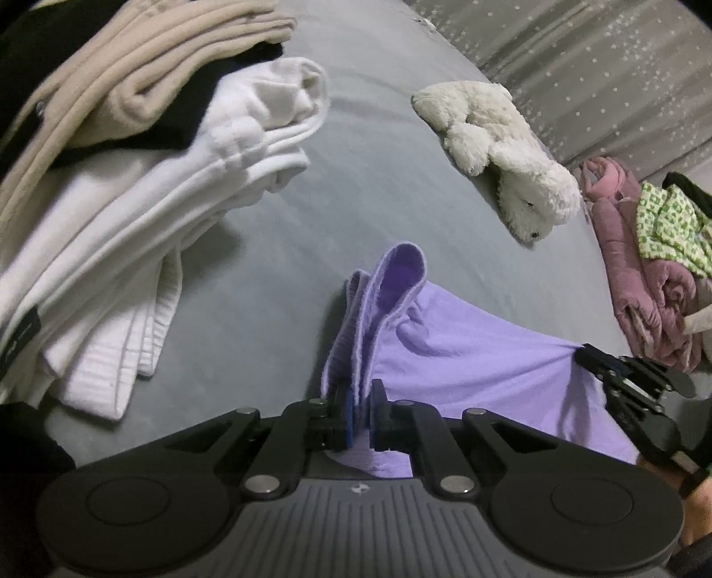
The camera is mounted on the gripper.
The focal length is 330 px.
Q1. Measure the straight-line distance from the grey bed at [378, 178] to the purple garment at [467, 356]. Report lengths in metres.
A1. Roughly 0.161 m in a straight line.

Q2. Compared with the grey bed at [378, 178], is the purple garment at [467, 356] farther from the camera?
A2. No.

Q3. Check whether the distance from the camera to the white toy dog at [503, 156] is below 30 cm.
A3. No.

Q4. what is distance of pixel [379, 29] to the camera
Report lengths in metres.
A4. I'd say 0.498 m.

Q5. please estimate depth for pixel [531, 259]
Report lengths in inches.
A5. 16.7 in or so.

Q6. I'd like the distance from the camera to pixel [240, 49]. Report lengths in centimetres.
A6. Pixel [240, 49] sits about 8.3 cm away.

